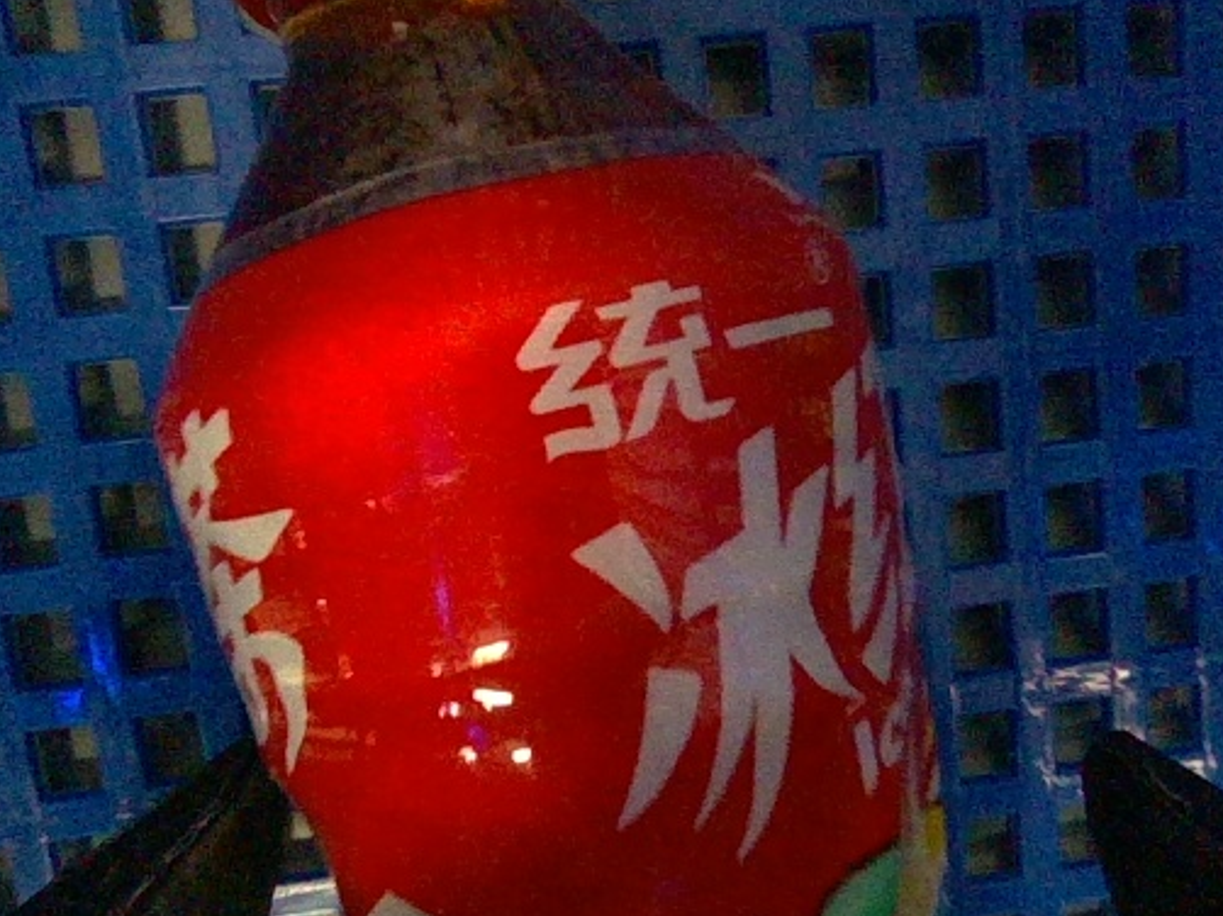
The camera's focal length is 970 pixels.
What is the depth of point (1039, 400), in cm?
12.9
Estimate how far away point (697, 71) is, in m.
0.119
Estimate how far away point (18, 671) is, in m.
0.123
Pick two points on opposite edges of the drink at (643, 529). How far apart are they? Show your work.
Actual size ≈ 5.5 cm
Edge pixels: (208, 593), (898, 493)
Apparent size = √((898 − 208)² + (593 − 493)²) = 697 px
